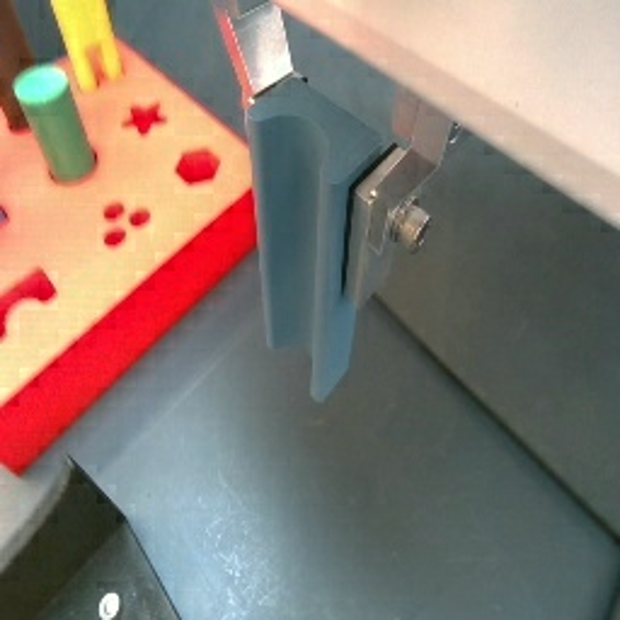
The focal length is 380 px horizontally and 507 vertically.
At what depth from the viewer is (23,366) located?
0.211 m

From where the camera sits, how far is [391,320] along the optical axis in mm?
298

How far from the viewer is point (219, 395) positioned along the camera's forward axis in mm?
263

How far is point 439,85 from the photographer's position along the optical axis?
0.233 ft

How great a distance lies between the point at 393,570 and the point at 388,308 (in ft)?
0.456

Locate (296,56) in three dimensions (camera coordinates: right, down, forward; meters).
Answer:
(-0.005, -0.169, 0.334)

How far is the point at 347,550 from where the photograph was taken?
222mm

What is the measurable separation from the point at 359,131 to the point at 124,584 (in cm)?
21.0

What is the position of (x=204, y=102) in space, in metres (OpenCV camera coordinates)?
(-0.102, -0.162, 0.392)

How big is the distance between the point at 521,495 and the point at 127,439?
0.257 metres

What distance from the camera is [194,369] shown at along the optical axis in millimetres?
271

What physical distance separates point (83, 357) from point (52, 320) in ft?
0.078

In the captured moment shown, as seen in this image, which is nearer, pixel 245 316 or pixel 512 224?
pixel 512 224

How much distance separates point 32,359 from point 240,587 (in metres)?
0.153

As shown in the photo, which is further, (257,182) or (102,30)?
(102,30)

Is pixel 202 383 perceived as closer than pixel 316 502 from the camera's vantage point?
No

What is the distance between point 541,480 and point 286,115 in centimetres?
24.4

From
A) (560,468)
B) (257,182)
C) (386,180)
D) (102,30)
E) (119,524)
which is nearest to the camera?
(386,180)

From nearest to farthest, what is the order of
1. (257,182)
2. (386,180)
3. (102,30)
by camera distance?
(386,180) < (257,182) < (102,30)

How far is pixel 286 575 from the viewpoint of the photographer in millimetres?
215

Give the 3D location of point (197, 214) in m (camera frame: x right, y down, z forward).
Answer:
(-0.076, -0.052, 0.272)

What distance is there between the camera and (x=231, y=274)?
31.3 cm

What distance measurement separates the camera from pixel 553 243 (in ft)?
0.778
